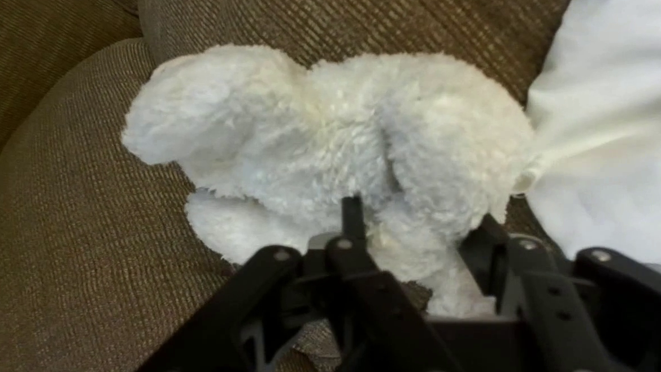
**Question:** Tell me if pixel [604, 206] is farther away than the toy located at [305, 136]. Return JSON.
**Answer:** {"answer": true}

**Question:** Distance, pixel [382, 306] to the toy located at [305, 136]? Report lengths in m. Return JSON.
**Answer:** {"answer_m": 0.070}

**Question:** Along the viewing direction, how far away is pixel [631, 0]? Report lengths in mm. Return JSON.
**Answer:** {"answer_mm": 156}

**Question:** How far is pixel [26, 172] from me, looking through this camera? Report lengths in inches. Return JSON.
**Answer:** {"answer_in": 14.1}

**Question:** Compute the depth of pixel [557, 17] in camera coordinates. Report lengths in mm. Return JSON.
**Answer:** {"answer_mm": 172}

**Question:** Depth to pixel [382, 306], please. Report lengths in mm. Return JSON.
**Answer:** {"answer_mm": 91}

